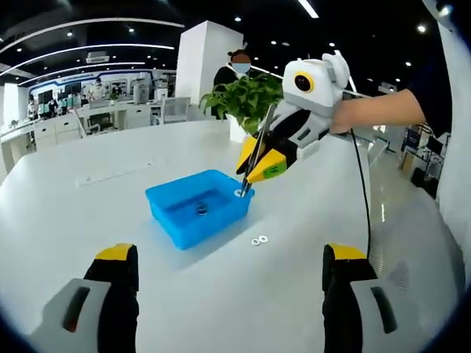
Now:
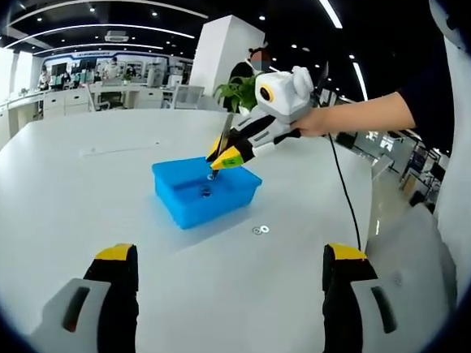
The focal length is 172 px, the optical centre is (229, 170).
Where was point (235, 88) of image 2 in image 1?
[219, 96]
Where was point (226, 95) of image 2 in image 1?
[211, 104]
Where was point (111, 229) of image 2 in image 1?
hidden
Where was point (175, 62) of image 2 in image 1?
[159, 75]
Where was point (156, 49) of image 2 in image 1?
[138, 65]
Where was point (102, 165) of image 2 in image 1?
[98, 194]
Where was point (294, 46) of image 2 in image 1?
[273, 43]
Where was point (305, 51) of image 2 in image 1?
[285, 46]
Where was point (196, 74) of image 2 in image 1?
[181, 84]
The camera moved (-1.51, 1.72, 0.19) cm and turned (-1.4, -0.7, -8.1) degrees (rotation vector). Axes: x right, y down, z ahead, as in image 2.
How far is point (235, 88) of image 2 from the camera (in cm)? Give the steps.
Same point in image 1: (219, 96)
Lens distortion: too large to triangulate
Depth by eye ≈ 69.0 cm
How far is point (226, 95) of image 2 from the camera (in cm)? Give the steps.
Same point in image 1: (211, 104)
Lens distortion: too large to triangulate
Depth by eye ≈ 67.6 cm
